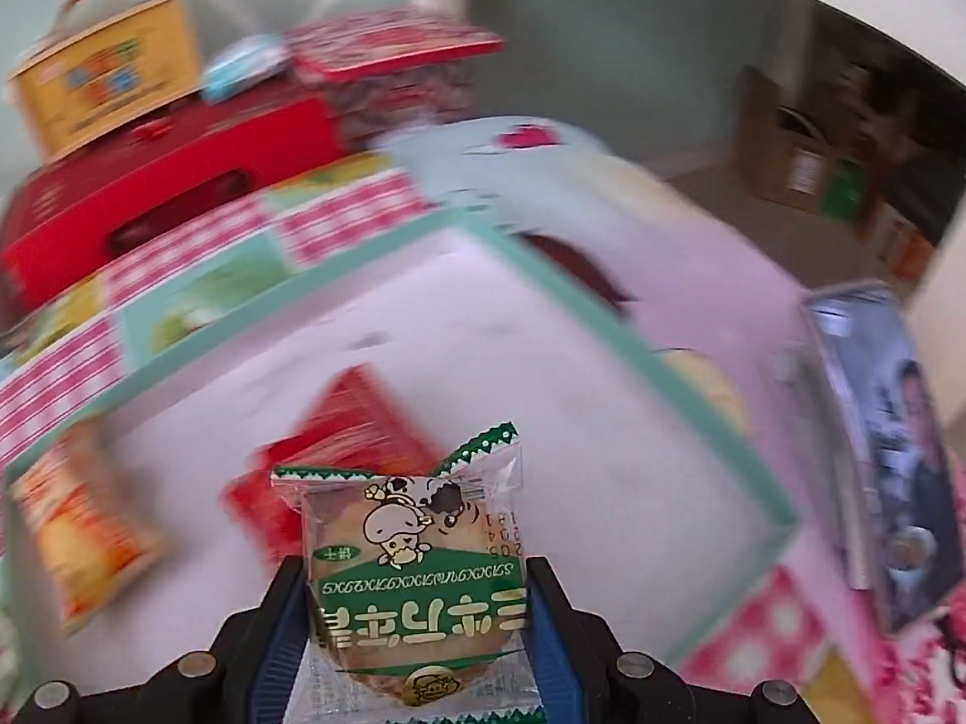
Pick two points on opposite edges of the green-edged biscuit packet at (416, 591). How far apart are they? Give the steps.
True size ≈ 4.6 cm
Edge pixels: (312, 602), (524, 581)
Apparent size = √((524 - 312)² + (602 - 581)²) = 213 px
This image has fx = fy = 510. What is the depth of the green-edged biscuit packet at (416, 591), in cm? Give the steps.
Distance = focal length · true size / apparent size = 510 · 4.6 / 213 = 11.0 cm
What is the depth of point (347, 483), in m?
0.118
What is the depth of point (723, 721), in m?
0.062
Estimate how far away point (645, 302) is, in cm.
24.6
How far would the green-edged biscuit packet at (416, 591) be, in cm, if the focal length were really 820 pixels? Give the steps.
Distance = focal length · true size / apparent size = 820 · 4.6 / 213 = 17.7 cm
